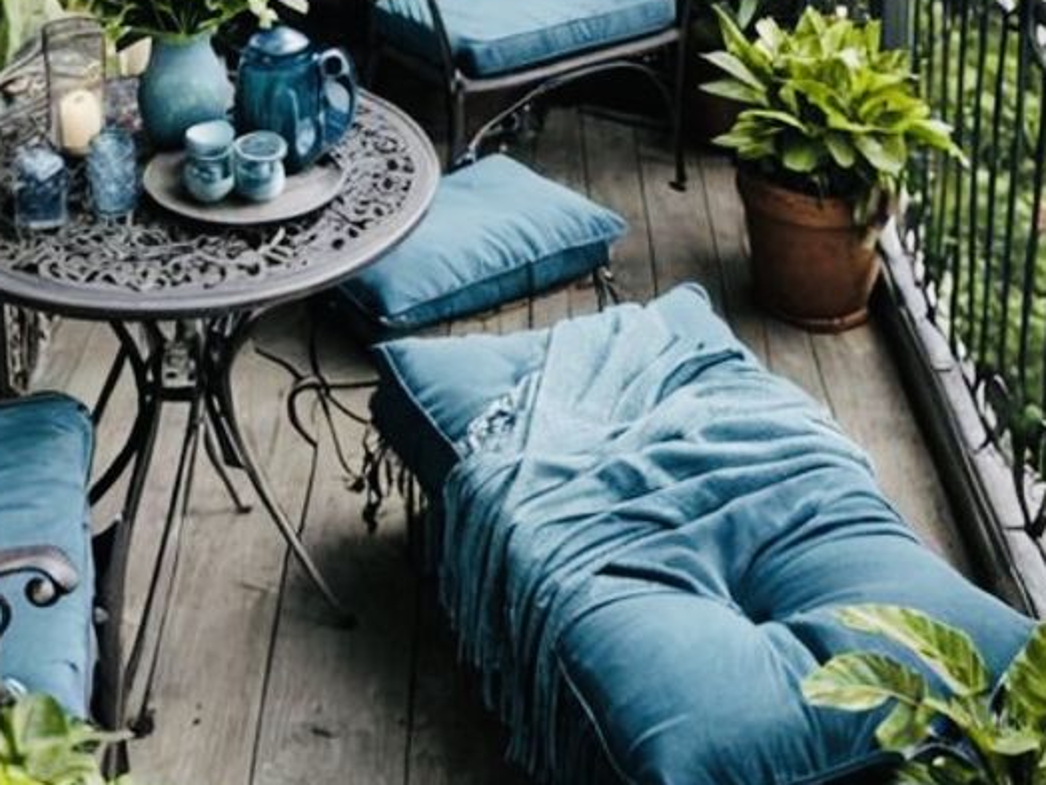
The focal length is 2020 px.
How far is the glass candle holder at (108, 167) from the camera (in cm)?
267.0
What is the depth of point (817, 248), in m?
3.641
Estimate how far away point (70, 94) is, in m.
2.822
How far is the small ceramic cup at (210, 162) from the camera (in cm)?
266.4
